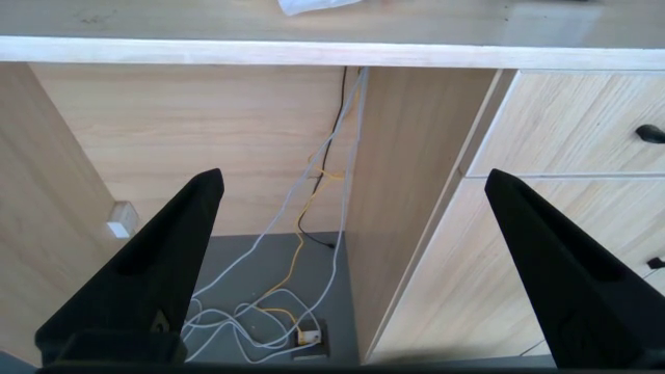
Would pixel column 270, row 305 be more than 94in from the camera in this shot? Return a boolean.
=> False
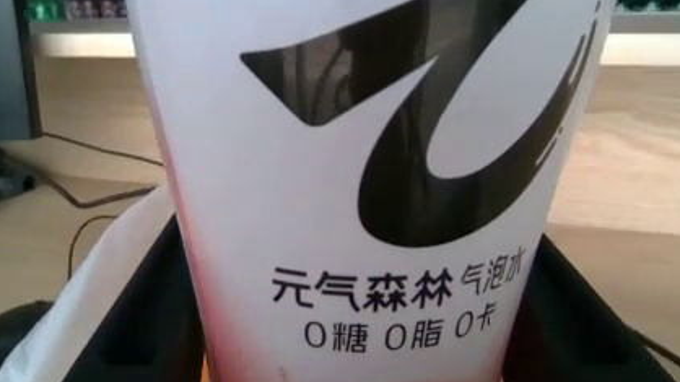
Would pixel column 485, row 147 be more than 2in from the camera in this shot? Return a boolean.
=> True
